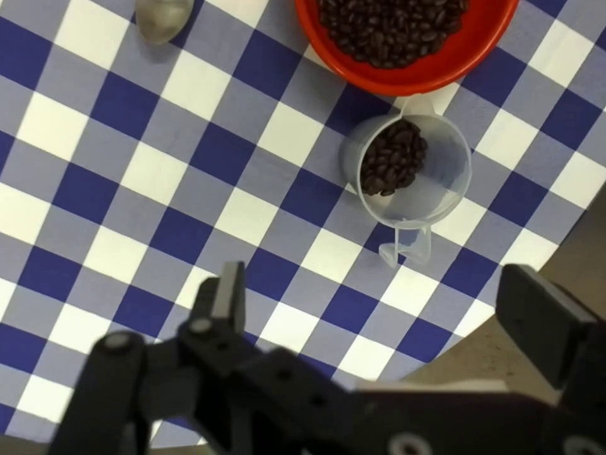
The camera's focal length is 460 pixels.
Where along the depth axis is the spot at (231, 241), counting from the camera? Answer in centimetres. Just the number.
42.0

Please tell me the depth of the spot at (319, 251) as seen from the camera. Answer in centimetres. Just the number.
43.4

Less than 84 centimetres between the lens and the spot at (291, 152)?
Yes

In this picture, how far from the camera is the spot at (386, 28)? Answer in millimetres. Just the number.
376

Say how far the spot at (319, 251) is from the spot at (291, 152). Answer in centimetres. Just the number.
9.6

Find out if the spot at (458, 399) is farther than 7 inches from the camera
No

